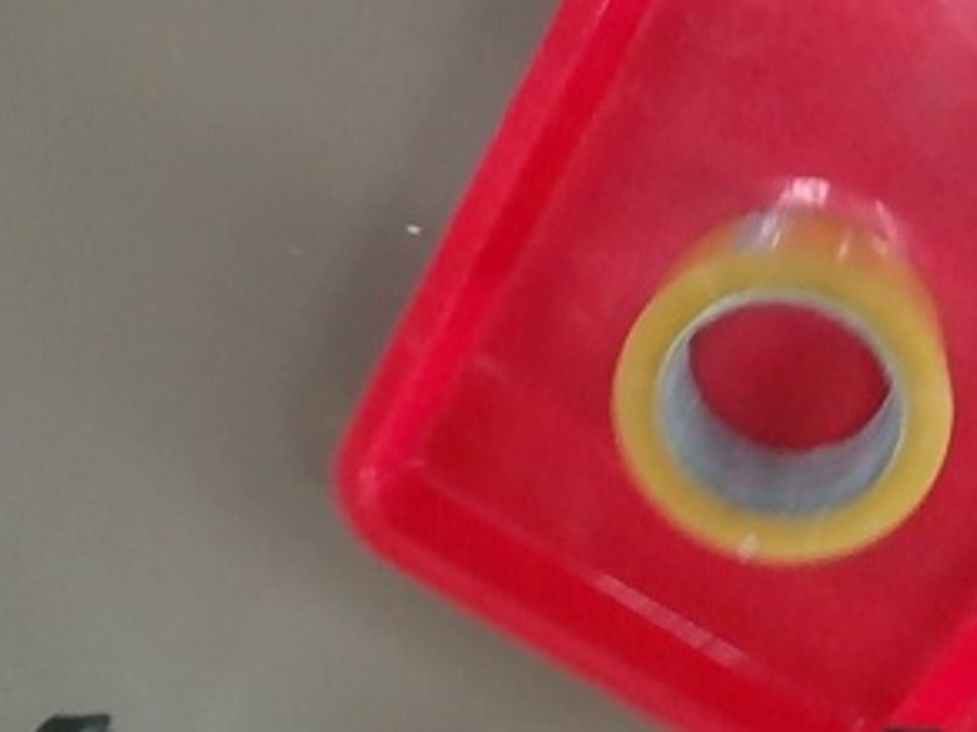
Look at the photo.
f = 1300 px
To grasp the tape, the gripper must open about 11.4cm.
